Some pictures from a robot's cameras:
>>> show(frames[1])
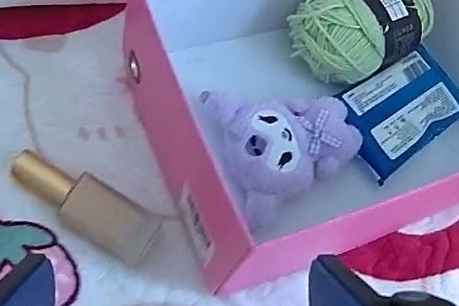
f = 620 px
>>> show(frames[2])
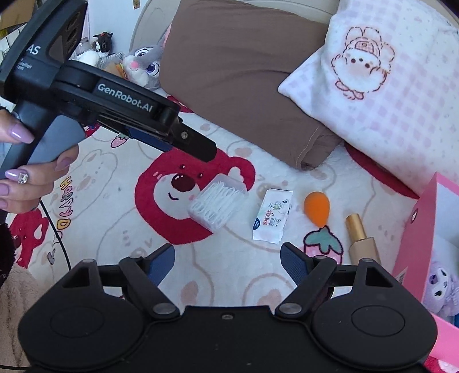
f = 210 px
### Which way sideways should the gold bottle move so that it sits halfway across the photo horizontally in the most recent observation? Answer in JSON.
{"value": "left"}

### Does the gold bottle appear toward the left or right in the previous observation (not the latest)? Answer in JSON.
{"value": "left"}

